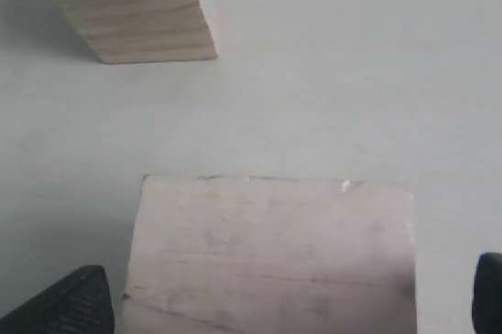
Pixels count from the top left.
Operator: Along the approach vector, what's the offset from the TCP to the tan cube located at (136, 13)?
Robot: Still 4.3in.
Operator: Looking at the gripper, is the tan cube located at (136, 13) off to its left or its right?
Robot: The tan cube located at (136, 13)? left.
